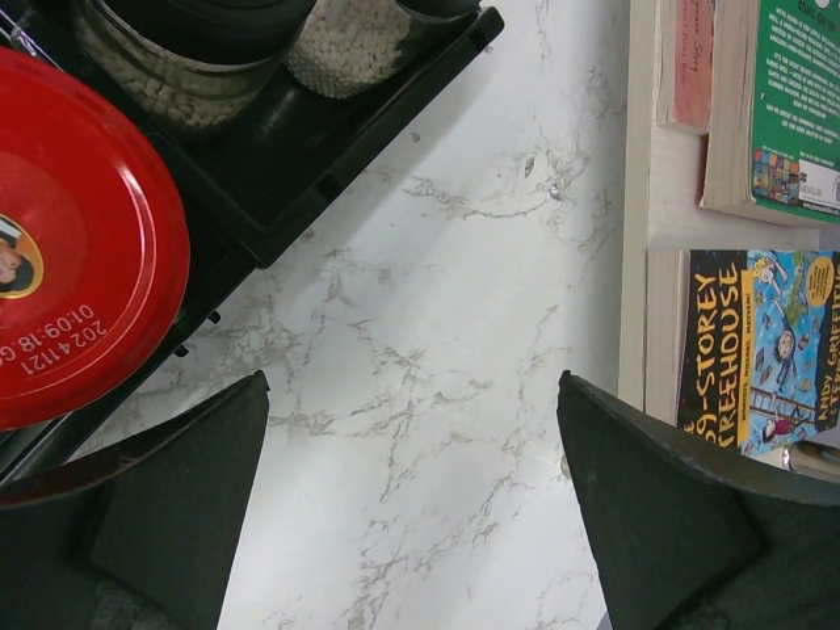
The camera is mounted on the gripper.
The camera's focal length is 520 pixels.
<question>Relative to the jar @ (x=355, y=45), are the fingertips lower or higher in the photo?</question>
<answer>lower</answer>
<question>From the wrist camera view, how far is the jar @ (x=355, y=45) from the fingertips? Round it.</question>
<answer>~6 inches</answer>
